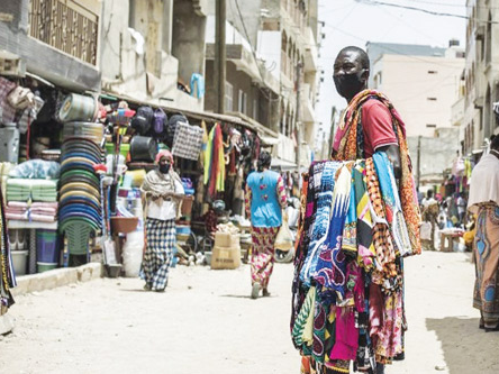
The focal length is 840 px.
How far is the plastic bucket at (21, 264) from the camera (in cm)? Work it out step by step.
Edge pixels: (19, 250), (19, 275)
Real size ≈ 33.2 cm
Apparent size = 275 - 250 = 25 px
Distance from the camera = focal length × real size / apparent size = 840 × 33.2 / 25 = 1115.5 cm
